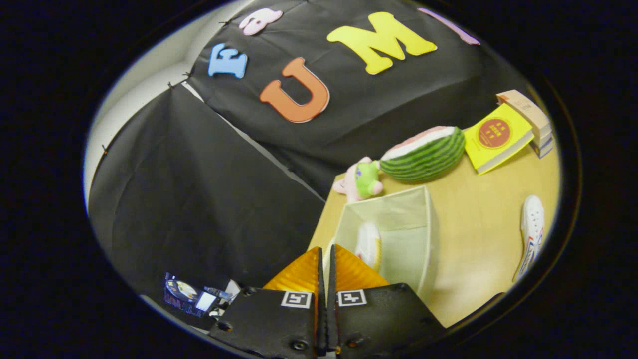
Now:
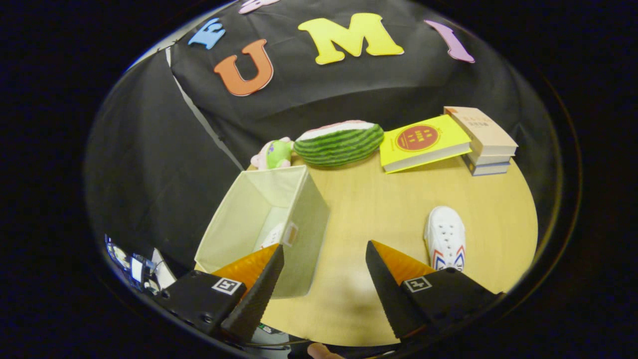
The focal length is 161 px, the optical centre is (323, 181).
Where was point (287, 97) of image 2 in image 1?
[353, 115]
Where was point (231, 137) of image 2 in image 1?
[301, 165]
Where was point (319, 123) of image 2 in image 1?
[395, 136]
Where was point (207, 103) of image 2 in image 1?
[263, 135]
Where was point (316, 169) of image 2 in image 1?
[410, 184]
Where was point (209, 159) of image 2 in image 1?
[283, 191]
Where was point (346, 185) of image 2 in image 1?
[448, 195]
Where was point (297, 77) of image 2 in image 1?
[355, 92]
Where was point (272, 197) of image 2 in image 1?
[383, 222]
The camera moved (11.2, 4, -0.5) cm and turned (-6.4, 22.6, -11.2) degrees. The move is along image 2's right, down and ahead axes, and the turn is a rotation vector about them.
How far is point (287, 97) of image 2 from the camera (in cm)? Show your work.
Same point in image 1: (353, 115)
Lens distortion: too large to triangulate
Estimated depth ≈ 61.2 cm
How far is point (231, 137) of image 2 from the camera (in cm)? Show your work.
Same point in image 1: (301, 165)
Lens distortion: too large to triangulate
Estimated depth ≈ 84.1 cm
